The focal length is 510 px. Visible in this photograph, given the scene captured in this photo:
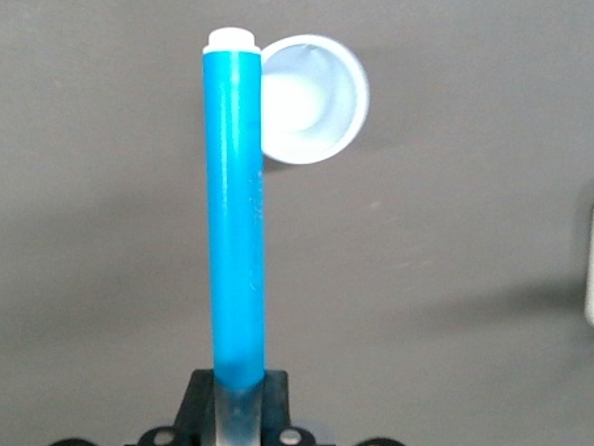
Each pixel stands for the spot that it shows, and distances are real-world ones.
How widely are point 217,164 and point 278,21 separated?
34.7 cm

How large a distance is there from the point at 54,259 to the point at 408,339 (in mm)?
382

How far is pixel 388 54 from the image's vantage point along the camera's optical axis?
46.2cm

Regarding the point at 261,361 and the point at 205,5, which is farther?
the point at 205,5

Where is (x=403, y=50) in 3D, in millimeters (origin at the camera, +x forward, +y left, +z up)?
(462, -94, 154)

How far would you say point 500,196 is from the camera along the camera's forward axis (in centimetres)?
52.3

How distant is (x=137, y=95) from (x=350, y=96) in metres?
0.191

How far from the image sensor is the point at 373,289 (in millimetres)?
540

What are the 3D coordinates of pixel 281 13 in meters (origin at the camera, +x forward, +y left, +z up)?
(0.437, 0.014, 0.180)

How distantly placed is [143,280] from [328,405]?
25.8cm

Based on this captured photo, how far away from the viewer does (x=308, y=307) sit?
538mm

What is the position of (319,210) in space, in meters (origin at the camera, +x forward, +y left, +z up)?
(0.502, -0.021, 0.012)

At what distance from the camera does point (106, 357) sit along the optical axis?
526 millimetres

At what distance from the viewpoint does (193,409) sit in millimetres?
134

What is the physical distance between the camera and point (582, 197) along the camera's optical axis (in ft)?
1.758

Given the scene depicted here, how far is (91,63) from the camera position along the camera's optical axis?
1.407 ft

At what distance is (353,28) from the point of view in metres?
0.450

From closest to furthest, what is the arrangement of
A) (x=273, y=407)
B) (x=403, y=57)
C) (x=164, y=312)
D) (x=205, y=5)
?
1. (x=273, y=407)
2. (x=205, y=5)
3. (x=403, y=57)
4. (x=164, y=312)

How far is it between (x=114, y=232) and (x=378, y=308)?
11.18 inches

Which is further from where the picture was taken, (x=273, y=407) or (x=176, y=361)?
(x=176, y=361)

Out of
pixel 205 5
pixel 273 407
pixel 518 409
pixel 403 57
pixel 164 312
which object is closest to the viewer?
pixel 273 407

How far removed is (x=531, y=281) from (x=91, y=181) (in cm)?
46.7

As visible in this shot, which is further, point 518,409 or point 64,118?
point 518,409
